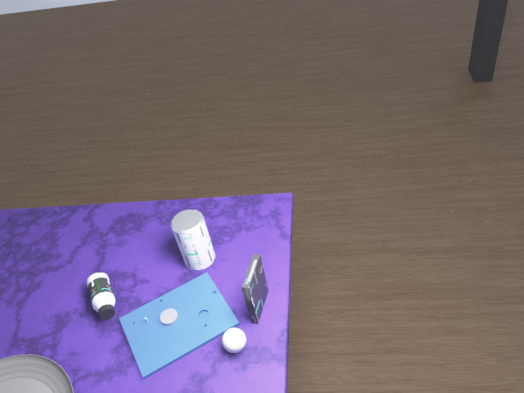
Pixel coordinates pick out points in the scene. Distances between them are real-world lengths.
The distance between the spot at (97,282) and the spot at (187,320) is 20.6 centimeters.
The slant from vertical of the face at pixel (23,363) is 61°.
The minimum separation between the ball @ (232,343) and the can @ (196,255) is 17.6 centimeters.
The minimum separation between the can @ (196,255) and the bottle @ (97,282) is 15.4 centimeters.
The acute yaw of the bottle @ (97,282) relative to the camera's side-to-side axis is 64°.
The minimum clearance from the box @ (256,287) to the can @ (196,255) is 13.0 centimeters.
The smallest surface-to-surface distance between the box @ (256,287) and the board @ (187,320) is 2.1 centimeters.
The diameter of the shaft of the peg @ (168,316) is 3.4 centimeters.
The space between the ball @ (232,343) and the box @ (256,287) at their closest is 3.1 centimeters.
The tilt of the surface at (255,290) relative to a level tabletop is 90°.
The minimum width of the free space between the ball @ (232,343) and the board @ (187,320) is 1.7 centimeters.
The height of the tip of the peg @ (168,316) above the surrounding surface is 0.8 centimeters.
